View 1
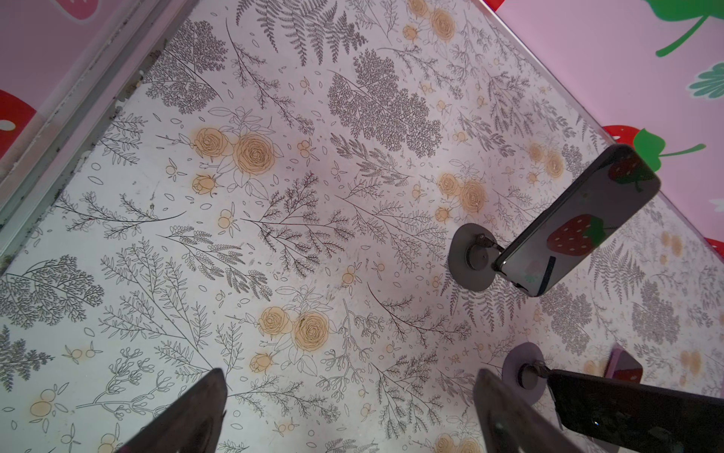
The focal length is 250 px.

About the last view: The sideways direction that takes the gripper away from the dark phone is left.
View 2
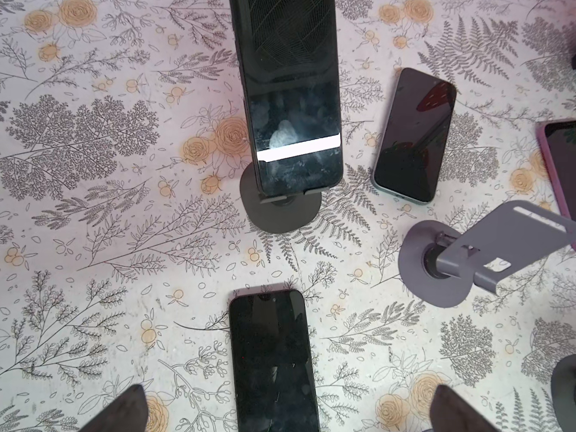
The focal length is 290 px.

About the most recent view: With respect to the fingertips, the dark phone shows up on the right side of the frame.
